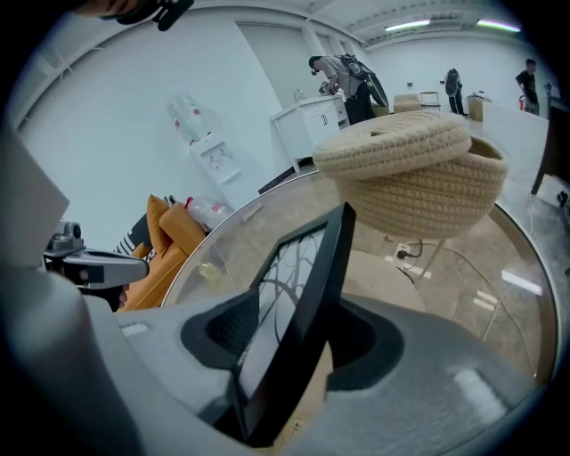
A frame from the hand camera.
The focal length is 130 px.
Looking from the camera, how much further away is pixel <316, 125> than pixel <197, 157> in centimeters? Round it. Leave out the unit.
40
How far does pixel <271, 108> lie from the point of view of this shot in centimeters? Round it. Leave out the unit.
138
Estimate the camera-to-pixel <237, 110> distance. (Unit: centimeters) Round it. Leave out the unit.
118
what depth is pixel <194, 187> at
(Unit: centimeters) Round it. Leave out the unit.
118
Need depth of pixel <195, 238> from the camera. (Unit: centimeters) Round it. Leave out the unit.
78
